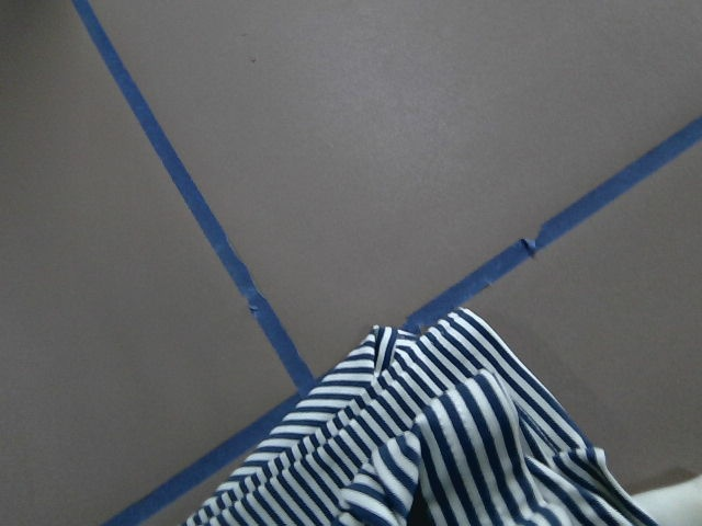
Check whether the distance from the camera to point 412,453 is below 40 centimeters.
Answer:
yes
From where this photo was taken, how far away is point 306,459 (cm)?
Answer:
22.2
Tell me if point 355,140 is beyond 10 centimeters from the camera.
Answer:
yes
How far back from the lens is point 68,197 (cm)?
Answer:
30.1
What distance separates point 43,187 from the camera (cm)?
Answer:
30.7
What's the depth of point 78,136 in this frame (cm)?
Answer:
31.4
